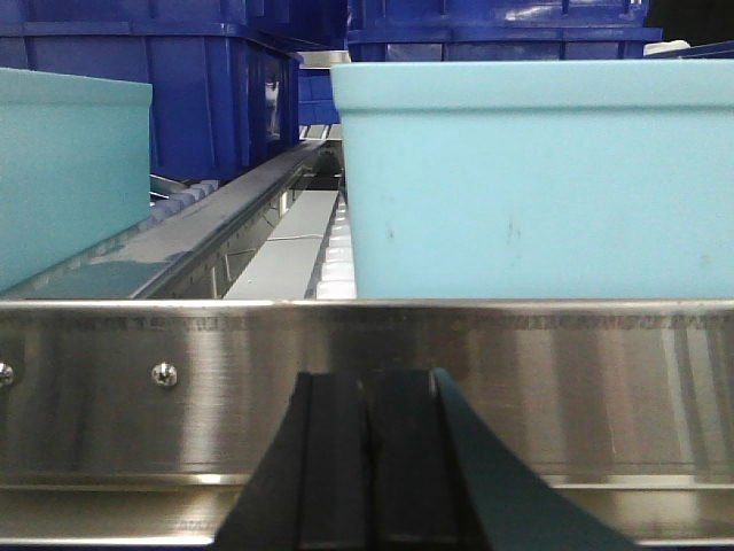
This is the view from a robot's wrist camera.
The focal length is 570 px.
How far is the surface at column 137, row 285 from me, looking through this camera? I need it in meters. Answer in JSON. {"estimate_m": 0.241}
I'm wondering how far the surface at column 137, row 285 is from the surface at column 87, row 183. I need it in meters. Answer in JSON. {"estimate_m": 0.167}
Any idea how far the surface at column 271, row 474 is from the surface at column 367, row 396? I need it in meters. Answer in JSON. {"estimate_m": 0.024}
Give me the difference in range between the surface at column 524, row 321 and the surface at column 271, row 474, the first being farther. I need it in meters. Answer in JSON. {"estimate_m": 0.146}
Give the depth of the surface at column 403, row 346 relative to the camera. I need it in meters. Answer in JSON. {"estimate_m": 0.225}
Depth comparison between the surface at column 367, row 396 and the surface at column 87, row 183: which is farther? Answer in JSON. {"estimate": "surface at column 87, row 183"}
